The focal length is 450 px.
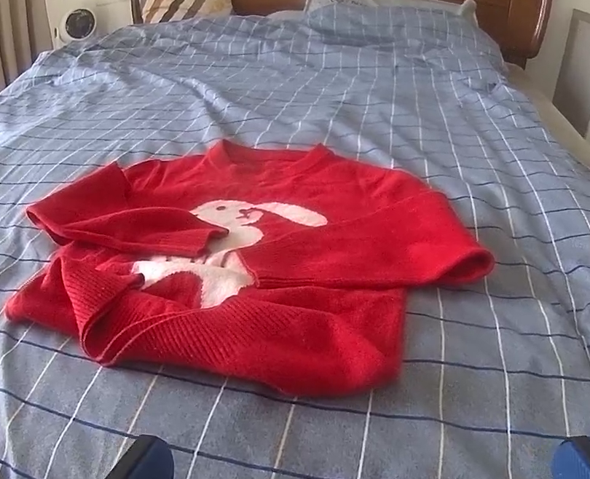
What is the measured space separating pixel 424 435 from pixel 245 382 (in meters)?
0.12

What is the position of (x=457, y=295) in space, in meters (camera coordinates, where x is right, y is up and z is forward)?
(0.143, -0.047, 0.376)

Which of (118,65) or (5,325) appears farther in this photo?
(118,65)

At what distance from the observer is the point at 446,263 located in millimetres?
372

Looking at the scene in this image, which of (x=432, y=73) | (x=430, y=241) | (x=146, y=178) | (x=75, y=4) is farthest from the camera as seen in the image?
(x=75, y=4)

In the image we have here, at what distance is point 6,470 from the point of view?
0.23 m

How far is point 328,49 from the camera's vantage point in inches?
47.84

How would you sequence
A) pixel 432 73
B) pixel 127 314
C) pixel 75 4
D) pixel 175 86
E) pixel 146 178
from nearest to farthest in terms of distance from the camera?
pixel 127 314 → pixel 146 178 → pixel 175 86 → pixel 432 73 → pixel 75 4

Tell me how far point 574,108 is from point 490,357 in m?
1.71

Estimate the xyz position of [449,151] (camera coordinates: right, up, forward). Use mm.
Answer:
(222, 136, 629)

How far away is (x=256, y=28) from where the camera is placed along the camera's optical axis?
1382 millimetres

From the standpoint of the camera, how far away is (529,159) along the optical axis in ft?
1.98

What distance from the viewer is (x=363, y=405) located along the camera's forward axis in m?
0.28

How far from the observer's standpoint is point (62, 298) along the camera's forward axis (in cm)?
33.1

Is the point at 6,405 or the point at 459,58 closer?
the point at 6,405

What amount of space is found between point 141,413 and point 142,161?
391 mm

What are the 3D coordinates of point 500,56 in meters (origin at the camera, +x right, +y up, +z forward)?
(0.667, 0.655, 1.337)

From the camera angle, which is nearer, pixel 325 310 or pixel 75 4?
pixel 325 310

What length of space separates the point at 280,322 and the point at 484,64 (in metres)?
1.16

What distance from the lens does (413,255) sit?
0.40 meters

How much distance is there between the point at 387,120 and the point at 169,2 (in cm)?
142.8

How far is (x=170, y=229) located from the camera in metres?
0.44

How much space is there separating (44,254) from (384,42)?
1226 millimetres
